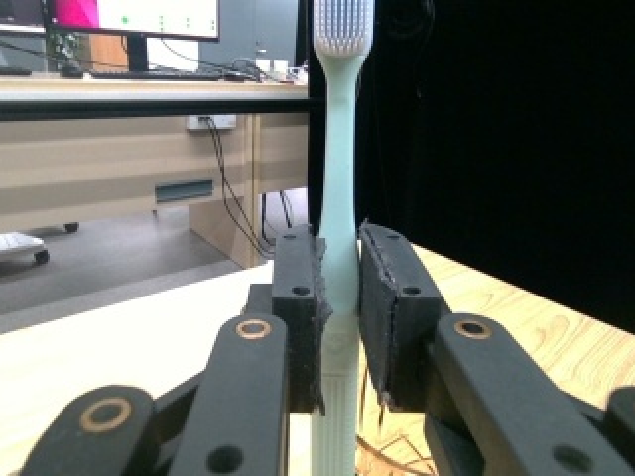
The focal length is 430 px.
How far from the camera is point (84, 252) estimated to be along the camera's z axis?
1804 mm

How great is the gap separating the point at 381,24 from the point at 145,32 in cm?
85.3

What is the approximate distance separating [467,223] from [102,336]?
1.208 m

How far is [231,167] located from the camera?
1594 millimetres

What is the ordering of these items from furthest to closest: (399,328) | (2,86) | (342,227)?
(2,86) → (342,227) → (399,328)

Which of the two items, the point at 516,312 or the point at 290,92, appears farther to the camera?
the point at 290,92

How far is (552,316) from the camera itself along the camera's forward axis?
416 mm

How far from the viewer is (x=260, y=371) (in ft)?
0.199

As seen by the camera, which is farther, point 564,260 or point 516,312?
point 564,260

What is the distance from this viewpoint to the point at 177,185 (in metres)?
1.480

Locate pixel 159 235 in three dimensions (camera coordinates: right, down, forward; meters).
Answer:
(-0.764, -0.014, 2.042)

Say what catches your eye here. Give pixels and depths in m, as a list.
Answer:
- pale green toothbrush [340, 199]: 0.105 m

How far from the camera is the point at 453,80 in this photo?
1320 mm

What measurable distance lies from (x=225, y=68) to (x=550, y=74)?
1.199m

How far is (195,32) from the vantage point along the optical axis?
1.648m

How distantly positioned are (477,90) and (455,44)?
157 mm

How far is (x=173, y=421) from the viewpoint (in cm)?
6.3

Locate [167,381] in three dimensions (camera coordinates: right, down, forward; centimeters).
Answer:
(-10.5, 10.1, 29.5)
